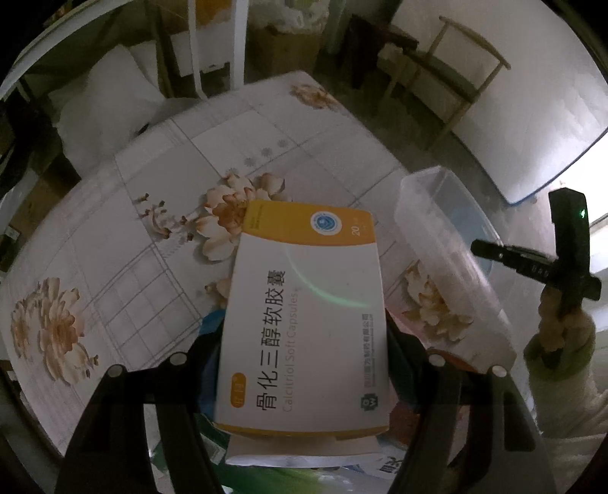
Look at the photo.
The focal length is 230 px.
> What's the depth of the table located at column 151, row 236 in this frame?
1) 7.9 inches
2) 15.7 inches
1
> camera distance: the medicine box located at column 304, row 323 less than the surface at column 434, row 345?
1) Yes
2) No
1
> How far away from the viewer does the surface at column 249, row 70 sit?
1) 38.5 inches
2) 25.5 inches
1
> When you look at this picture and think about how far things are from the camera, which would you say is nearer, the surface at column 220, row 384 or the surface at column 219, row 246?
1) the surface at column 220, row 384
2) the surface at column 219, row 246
1
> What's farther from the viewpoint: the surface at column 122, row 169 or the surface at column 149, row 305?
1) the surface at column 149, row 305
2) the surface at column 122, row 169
2
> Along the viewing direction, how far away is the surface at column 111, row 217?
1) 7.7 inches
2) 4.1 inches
1
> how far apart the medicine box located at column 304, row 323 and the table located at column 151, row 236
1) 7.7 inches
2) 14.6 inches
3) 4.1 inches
1
